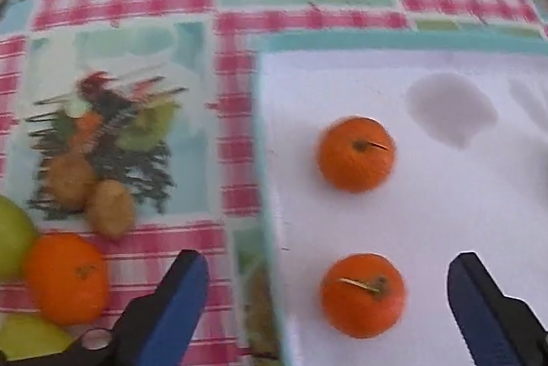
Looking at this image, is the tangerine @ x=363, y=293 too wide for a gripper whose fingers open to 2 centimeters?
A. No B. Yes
B

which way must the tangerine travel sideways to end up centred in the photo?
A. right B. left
B

